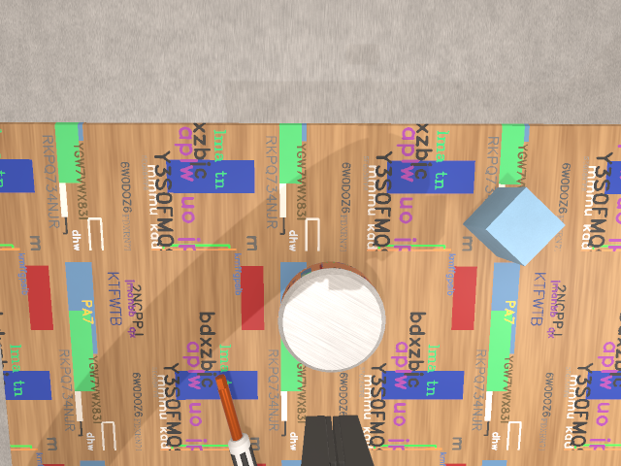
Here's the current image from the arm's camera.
1. Given the wrist camera frame, should the end effector be moved up or down to point directly at the point at (x=114, y=280)?
Up
2. Given the gripper's current pointing direction, how far ahead of the fingertips is the can? Round it. Don't use digits.
Thirteen centimetres
3. From this vantage point, how far off is the screwdriver? Round it. Don't use digits.
Thirty-two centimetres
4. How much lateral travel brings the tool tip in line with the block? Round it. Don't use digits.
Fourteen centimetres to the right
